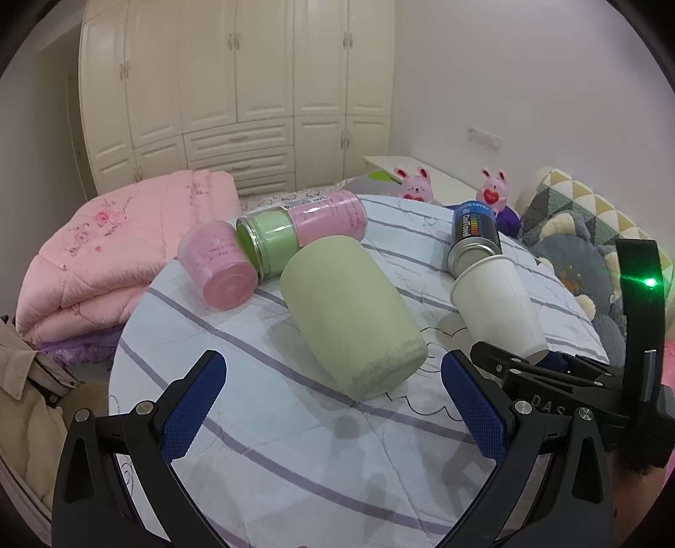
In three-dimensional space, how far apart are the point at 382,142 and the point at 265,423?
[A] 2.19 m
[B] 1.20 m
[A]
In three-dimensional space, how far apart are the point at 408,140 and the point at 522,338?
[A] 1.92 m
[B] 2.83 m
[A]
In three-dimensional space, how far apart are the point at 350,166 and the point at 372,79?
[A] 0.51 m
[B] 0.76 m
[C] 0.34 m
[B]
What is the depth value of the point at 350,166?
[A] 5.22 m
[B] 1.97 m
[C] 1.21 m
[D] 3.20 m
[B]
Please determine whether the point at 522,338 is closer to the camera than the point at 408,140.
[A] Yes
[B] No
[A]
Distance of the point at 382,142 from the lens?
[A] 1.91 m
[B] 0.42 m
[C] 0.89 m
[D] 4.10 m
[A]
